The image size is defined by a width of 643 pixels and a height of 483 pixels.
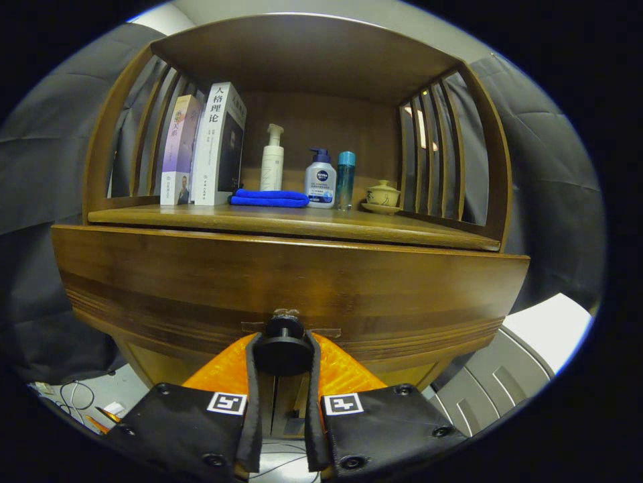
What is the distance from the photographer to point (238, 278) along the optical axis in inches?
5.59

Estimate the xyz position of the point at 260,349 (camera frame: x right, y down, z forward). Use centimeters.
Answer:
(-3.3, 7.1, 10.7)

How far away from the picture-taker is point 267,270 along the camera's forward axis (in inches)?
5.64

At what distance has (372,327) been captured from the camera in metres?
0.17

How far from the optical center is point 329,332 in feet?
0.52

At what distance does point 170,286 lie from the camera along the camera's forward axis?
13.6cm

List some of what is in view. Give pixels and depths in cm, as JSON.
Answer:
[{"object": "folded blue cloth", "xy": [269, 196], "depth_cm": 36.0}, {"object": "lilac-spined book", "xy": [179, 151], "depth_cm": 27.8}, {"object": "round black drawer knob", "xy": [284, 347], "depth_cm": 10.9}, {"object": "tall white pump bottle", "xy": [272, 159], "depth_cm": 40.5}, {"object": "white-and-black book", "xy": [220, 144], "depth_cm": 30.0}, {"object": "slim teal bottle", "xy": [345, 180], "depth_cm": 43.8}]

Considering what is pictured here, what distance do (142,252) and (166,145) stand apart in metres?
0.27

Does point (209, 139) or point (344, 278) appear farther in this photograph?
point (209, 139)

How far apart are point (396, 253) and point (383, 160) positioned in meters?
0.47

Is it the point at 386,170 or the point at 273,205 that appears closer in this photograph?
the point at 273,205

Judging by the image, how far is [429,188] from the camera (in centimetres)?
40.1

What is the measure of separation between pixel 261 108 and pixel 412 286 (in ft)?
1.92

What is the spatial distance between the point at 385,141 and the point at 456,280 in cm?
49.9

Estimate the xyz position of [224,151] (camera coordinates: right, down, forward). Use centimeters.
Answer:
(-16.0, -18.2, 32.4)

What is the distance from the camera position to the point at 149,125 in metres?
0.25

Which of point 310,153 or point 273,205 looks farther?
point 310,153

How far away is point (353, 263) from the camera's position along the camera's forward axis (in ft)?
0.49
